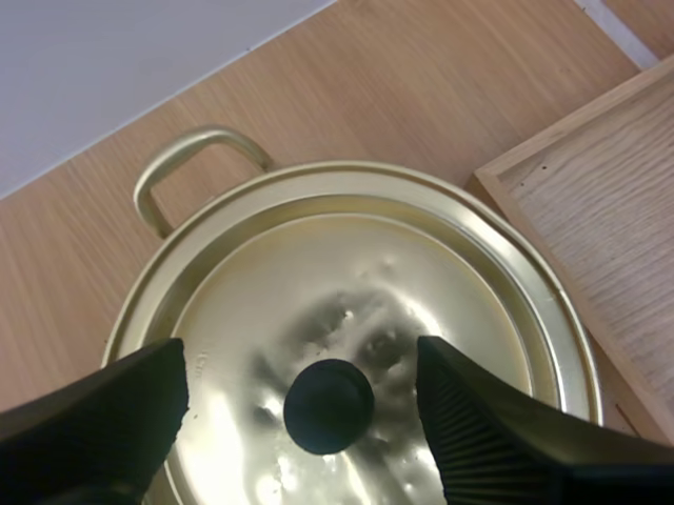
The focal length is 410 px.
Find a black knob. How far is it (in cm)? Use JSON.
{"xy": [328, 406], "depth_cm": 11.6}
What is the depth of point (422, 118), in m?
0.240
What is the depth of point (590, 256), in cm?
20.6
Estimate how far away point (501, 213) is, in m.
0.200
